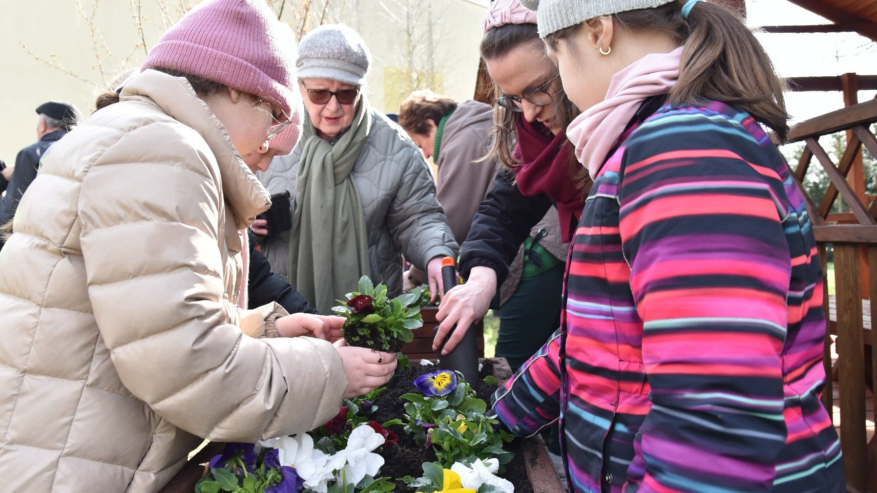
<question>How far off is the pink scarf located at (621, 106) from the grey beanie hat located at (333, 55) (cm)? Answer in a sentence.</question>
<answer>The vector from the grey beanie hat located at (333, 55) to the pink scarf located at (621, 106) has a length of 127.7 cm.</answer>
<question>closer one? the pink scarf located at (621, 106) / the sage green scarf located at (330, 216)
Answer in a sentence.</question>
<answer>Measured from the camera, the closer of the pink scarf located at (621, 106) and the sage green scarf located at (330, 216) is the pink scarf.</answer>
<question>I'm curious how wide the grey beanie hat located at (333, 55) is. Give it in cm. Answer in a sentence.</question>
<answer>The real width of the grey beanie hat located at (333, 55) is roughly 20.7 cm.</answer>
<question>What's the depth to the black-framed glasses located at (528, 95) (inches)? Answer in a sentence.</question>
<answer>From where the picture was taken, the black-framed glasses located at (528, 95) is about 73.1 in away.</answer>
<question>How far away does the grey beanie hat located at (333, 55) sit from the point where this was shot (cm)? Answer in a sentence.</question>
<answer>The distance from the camera to the grey beanie hat located at (333, 55) is 239.4 cm.</answer>
